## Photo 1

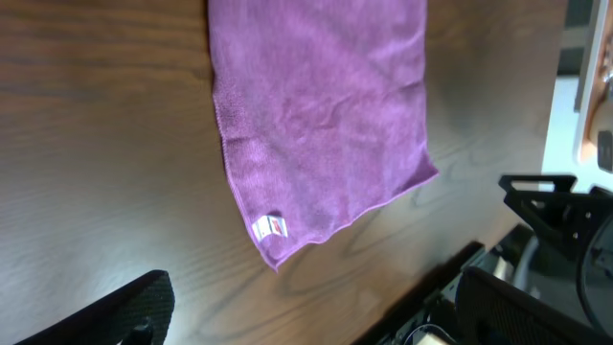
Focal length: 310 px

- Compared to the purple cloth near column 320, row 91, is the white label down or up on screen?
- Down.
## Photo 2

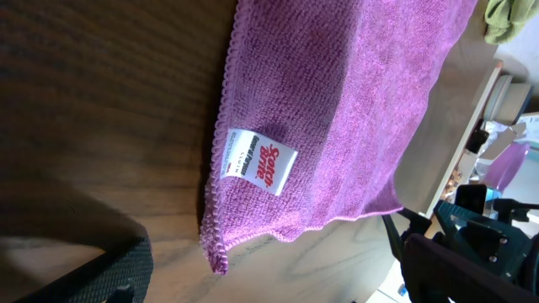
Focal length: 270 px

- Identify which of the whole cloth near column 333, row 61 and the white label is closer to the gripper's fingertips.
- The white label.
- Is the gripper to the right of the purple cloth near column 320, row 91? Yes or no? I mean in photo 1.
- No.
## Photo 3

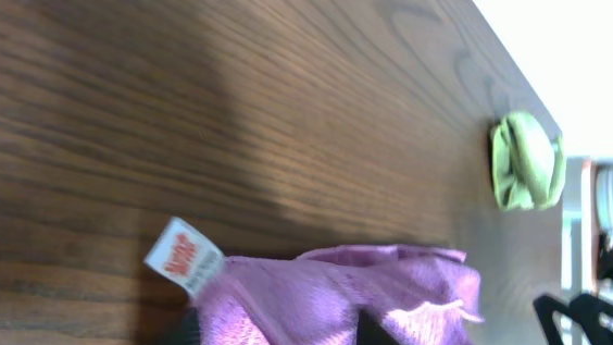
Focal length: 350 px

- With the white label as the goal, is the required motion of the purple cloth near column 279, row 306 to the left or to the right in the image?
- Left.
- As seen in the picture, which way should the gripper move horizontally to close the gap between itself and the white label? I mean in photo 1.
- Left.
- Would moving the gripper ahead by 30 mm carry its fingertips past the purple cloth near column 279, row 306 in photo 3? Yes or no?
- No.
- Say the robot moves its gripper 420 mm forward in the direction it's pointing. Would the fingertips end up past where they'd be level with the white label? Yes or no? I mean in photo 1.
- Yes.
